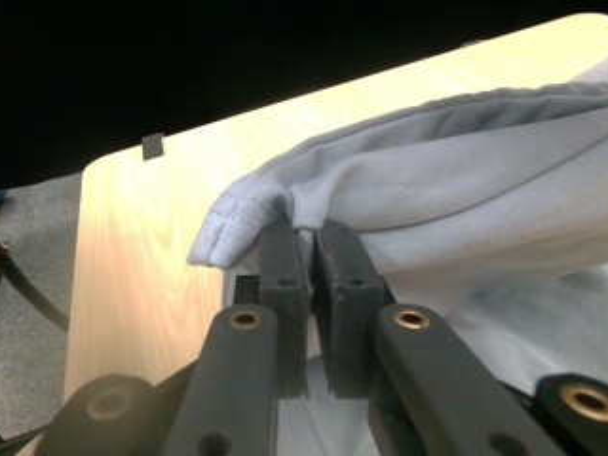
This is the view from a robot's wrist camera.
please estimate depth for pixel (46, 331)
[inches] Number only.
42.6
Can you tell how far pixel (578, 27) is from the camera? [inches] Number only.
18.9
How far does the camera sit from pixel (103, 130)? [inches] Number only.
50.6
Tell me the distance from the viewpoint to pixel (2, 354). [inches] Number only.
41.0
depth of pixel (200, 162) relative to pixel (342, 289), how much more
[inches] Number only.
11.7
